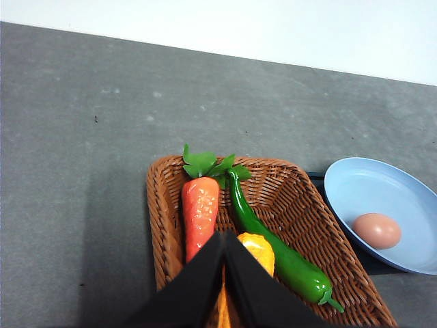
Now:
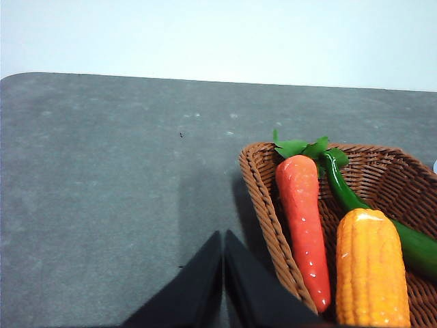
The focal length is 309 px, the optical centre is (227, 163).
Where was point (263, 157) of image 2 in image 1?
[173, 171]
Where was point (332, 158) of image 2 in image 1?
[235, 177]
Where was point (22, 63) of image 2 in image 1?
out of view
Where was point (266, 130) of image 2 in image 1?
[189, 116]
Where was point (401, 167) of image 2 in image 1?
[295, 182]
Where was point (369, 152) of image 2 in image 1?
[270, 166]
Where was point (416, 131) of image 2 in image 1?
[326, 123]
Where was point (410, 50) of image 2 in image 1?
[338, 32]
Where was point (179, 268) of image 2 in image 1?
[80, 286]
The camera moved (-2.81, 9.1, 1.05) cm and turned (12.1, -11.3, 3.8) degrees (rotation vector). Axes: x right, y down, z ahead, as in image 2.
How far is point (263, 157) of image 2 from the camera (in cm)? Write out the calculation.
Match in image 1: (173, 171)
Lens distortion: small
Without the rotation = (173, 171) rotated by (-12.1, 11.3, -3.8) degrees = (237, 239)
Parallax in y = 239 - 157 = 82 px
Pixels from centre = 239 - 163 = 76 px
Depth = (focal length * move down - pixels from centre * move ahead) / parallax = (309 * 9.1 - 76 * 1.05) / 82 = (2811.9 - 79.8) / 82 = 2732.1 / 82 = 33.3 cm
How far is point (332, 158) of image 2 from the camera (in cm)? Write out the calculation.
Match in image 1: (235, 177)
Lens distortion: small
Without the rotation = (235, 177) rotated by (-12.1, 11.3, -3.8) degrees = (302, 243)
Parallax in y = 243 - 158 = 85 px
Pixels from centre = 243 - 163 = 80 px
Depth = (focal length * move down - pixels from centre * move ahead) / parallax = (309 * 9.1 - 80 * 1.05) / 85 = (2811.9 - 84) / 85 = 2727.9 / 85 = 32.1 cm
